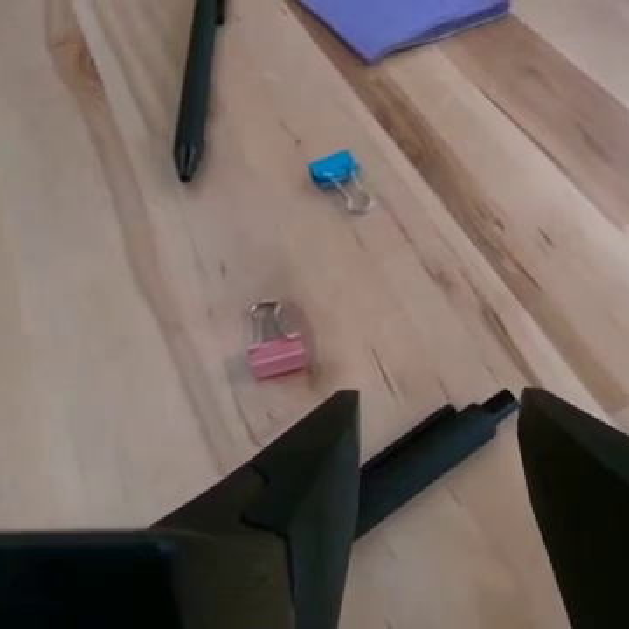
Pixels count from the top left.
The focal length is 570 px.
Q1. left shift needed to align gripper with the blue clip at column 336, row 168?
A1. Yes

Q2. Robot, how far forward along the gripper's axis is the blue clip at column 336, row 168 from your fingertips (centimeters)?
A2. 10.0

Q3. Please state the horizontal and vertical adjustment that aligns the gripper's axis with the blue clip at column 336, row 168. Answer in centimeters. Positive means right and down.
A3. (-3.1, -3.5)

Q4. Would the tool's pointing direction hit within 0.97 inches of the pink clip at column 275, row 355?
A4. No

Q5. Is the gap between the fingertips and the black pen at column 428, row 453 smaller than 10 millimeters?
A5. No

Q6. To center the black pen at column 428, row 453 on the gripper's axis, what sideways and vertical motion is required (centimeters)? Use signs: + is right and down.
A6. (-0.3, 2.1)

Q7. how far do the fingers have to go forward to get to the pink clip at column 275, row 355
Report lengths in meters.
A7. 0.043

